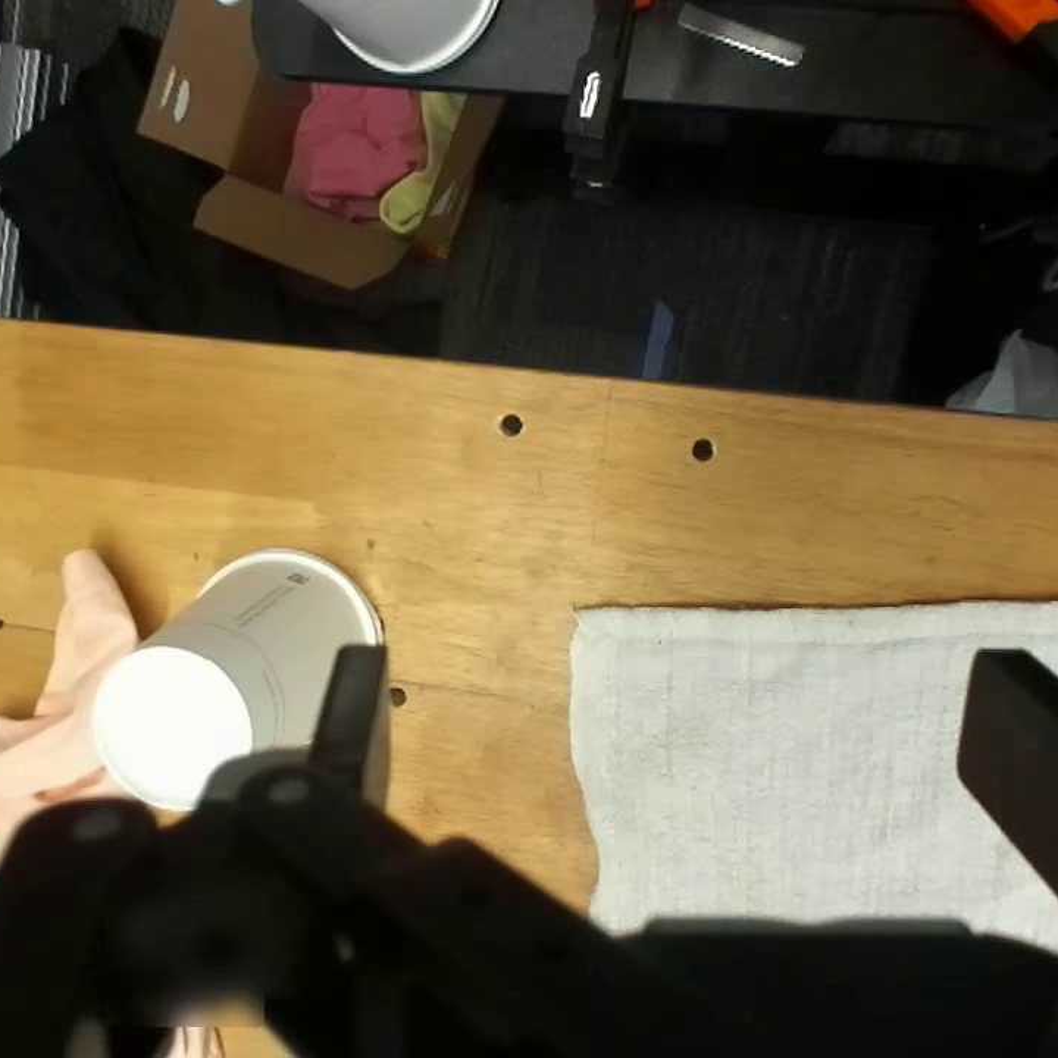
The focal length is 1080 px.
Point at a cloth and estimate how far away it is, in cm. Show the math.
Pixel: (359, 149)
Endpoints: (294, 137), (422, 163)
Size in pixels = √((422 − 294)² + (163 − 137)²) = 131 px
Physical size ≈ 14.8 cm
Distance from the camera = focal length × physical size / size in pixels = 1080 × 14.8 / 131 = 122.0 cm
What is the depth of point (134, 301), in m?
1.274
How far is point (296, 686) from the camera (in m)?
0.413
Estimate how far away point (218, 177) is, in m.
1.196
